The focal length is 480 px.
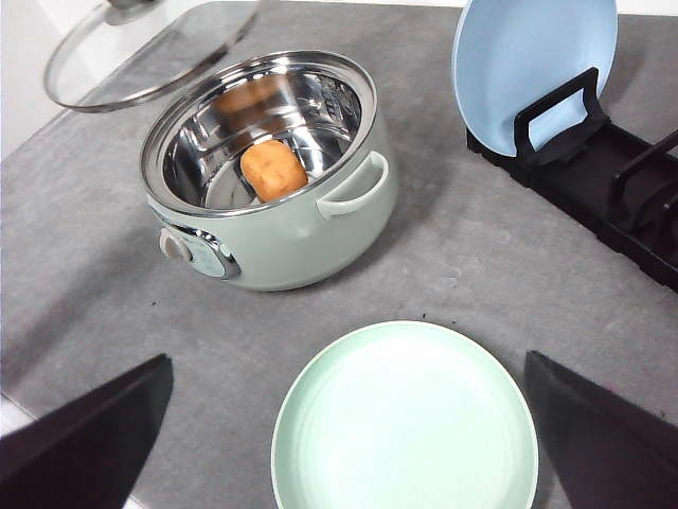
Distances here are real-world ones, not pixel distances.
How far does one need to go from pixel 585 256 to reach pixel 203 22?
0.840m

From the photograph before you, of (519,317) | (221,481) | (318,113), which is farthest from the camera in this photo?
(318,113)

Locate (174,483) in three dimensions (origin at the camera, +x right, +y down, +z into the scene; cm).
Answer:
(-14.7, 19.4, 40.8)

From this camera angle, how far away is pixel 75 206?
2.218 ft

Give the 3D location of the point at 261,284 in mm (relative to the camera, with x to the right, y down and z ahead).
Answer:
(-85, 31, 465)

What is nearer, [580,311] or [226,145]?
[580,311]

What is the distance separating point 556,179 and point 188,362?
415mm

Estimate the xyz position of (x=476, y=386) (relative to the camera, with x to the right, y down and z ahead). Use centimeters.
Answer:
(10.3, 10.8, 38.9)

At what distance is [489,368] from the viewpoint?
383 millimetres

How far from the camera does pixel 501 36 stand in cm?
47.8

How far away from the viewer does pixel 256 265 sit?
44.0cm

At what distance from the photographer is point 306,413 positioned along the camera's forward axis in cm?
40.2

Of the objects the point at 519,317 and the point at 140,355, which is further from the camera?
the point at 140,355

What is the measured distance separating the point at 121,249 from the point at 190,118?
19.9 cm

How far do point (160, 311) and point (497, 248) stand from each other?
363 mm

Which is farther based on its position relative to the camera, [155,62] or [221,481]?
[155,62]

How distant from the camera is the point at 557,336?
40.8cm

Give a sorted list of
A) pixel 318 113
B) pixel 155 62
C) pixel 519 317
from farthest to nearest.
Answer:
pixel 155 62 → pixel 318 113 → pixel 519 317

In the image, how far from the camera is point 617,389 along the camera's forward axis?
1.222ft

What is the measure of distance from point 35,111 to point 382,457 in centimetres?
85.8

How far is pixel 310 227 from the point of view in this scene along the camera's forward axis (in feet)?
1.368

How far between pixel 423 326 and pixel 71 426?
13.96 inches

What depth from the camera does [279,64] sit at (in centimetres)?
51.9
